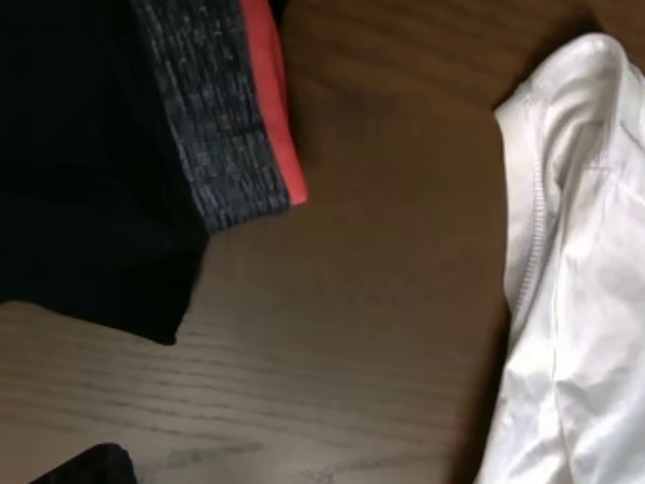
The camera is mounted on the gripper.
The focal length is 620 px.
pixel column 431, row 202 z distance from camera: 32 centimetres
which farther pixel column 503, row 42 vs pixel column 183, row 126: pixel column 503, row 42
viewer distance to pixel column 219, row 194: 25 centimetres
